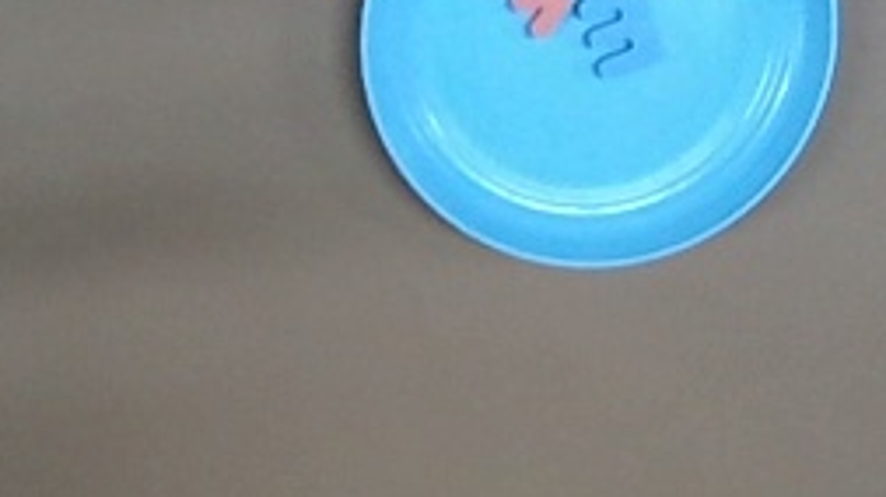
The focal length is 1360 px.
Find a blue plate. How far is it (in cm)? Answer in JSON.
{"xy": [597, 15], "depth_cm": 57.5}
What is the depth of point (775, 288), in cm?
61.5
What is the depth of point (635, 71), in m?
0.581
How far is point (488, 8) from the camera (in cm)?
57.5
